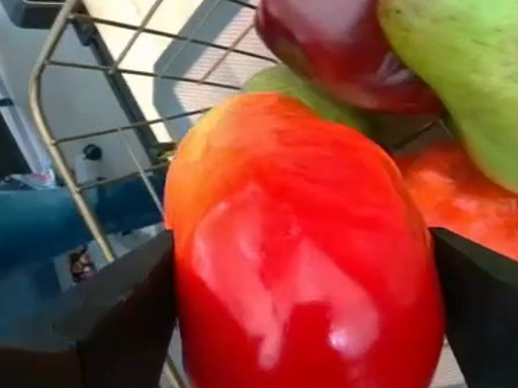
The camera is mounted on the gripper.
Q1. Figure out the distance from the fingertips to the red-orange mango located at 306,263. Tell me briefly.
A1. 3.7cm, roughly.

